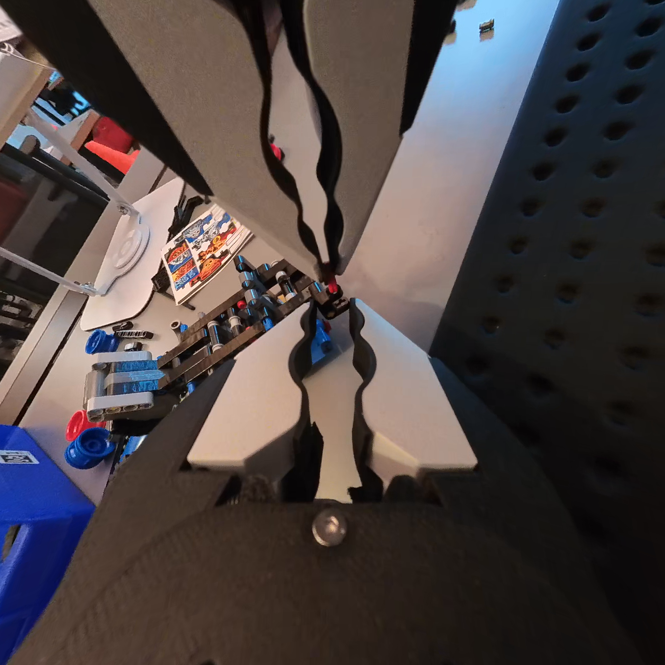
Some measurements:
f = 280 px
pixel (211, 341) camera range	17.2 centimetres
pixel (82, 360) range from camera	36.5 centimetres
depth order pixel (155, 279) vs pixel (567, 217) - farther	Pixel (155, 279)
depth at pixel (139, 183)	49.7 centimetres
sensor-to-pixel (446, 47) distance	23.8 centimetres
